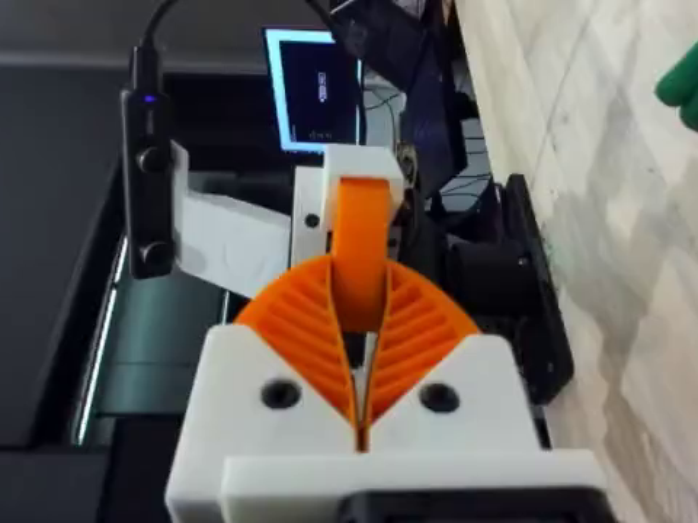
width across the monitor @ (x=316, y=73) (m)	0.36
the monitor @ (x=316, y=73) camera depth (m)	2.20
